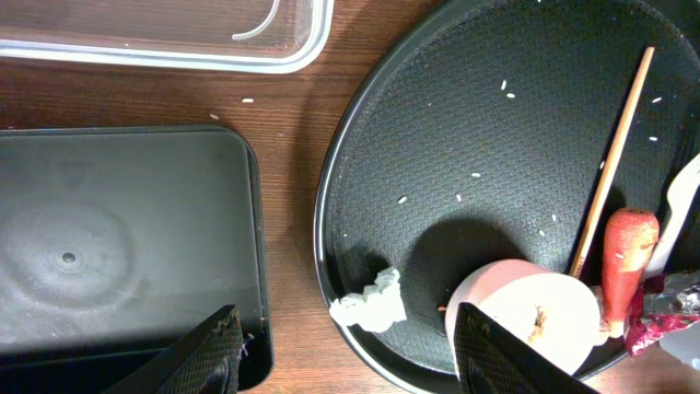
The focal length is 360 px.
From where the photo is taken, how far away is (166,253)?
250 millimetres

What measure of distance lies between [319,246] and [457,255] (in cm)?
11.6

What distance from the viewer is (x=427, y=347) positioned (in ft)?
1.023

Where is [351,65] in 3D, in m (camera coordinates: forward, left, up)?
(0.232, 0.000, 0.087)

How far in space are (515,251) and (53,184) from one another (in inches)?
13.37

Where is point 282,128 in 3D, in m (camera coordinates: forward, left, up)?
(0.238, 0.046, 0.046)

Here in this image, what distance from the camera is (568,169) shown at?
0.912 feet

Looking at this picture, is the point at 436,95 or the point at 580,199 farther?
the point at 580,199

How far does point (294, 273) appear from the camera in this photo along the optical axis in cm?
27.3

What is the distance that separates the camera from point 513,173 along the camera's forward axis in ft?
0.891

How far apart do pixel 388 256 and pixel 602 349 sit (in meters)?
0.239

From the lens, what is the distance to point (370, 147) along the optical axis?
0.811 feet

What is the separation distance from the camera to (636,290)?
298 millimetres

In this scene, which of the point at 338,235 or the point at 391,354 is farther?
the point at 391,354

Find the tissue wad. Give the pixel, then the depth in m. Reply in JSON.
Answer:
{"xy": [370, 301], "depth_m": 0.257}

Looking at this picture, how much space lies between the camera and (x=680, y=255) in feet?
1.051

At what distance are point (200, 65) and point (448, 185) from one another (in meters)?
0.188

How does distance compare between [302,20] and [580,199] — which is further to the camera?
[580,199]
